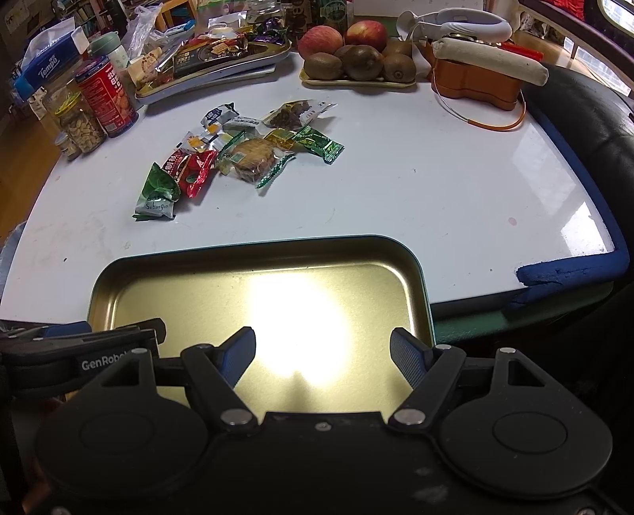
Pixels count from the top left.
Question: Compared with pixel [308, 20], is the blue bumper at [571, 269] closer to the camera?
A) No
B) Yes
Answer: B

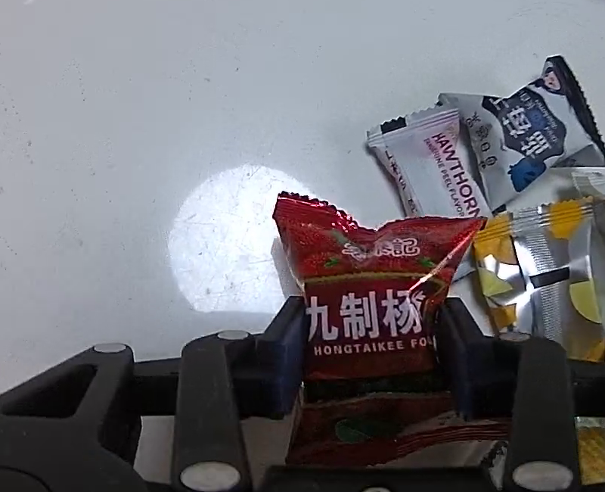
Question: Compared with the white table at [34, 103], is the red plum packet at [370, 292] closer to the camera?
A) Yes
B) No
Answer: A

